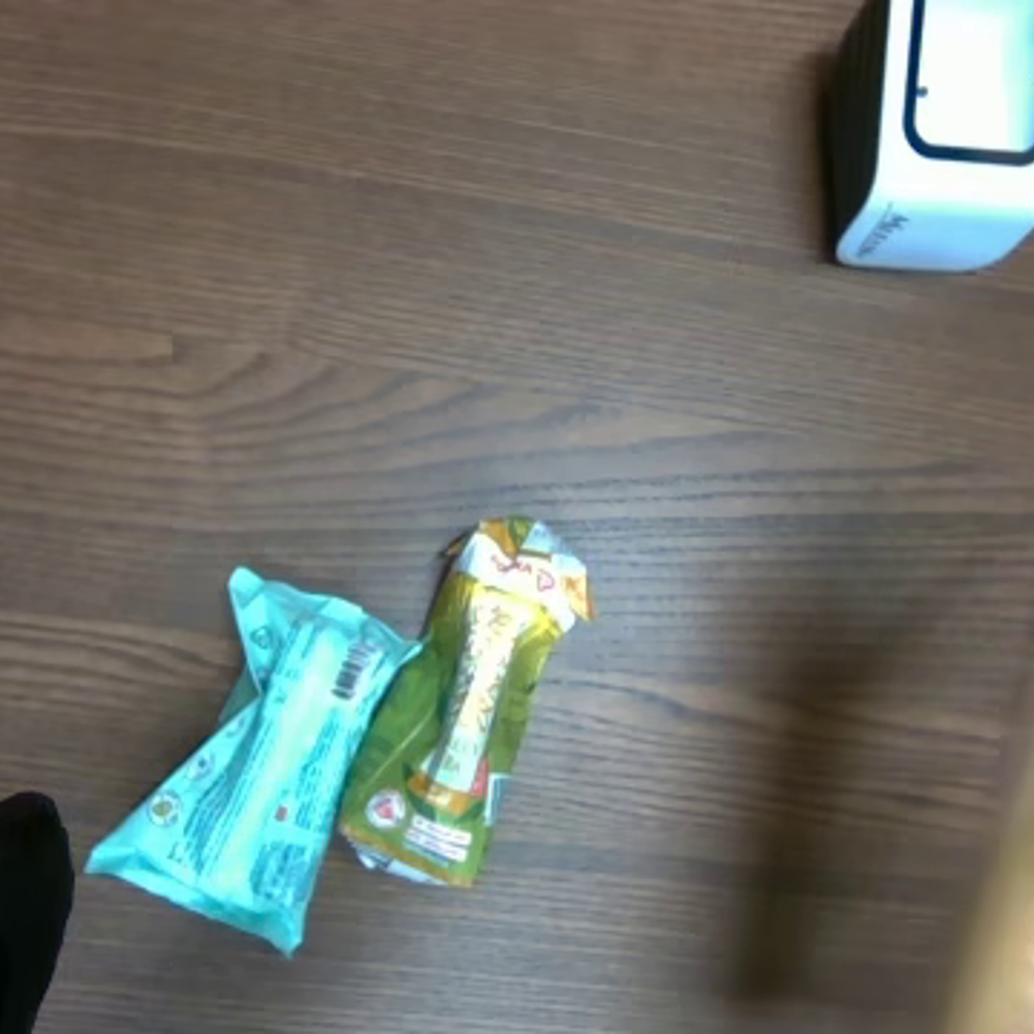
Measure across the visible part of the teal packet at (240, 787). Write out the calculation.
Actual size ≈ 12.2 cm
Edges: (191, 908), (321, 595)
Apparent size = √((321 - 191)² + (908 - 595)²) = 339 px
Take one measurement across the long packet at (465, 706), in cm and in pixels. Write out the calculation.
Actual size ≈ 14.4 cm
Edges: (391, 872), (545, 529)
Apparent size = √((545 - 391)² + (872 - 529)²) = 376 px
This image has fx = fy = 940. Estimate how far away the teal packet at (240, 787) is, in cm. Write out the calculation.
Distance = focal length · actual size / apparent size = 940 · 12.2 / 339 = 33.8 cm
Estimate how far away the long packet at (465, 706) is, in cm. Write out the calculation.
Distance = focal length · actual size / apparent size = 940 · 14.4 / 376 = 36.0 cm
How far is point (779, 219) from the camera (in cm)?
45.9
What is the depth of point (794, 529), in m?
0.43
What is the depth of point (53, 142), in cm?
40.6
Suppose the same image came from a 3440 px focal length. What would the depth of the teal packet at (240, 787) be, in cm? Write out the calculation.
Distance = focal length · actual size / apparent size = 3440 · 12.2 / 339 = 123.8 cm
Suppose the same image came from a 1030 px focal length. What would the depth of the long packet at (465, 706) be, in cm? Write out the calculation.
Distance = focal length · actual size / apparent size = 1030 · 14.4 / 376 = 39.4 cm
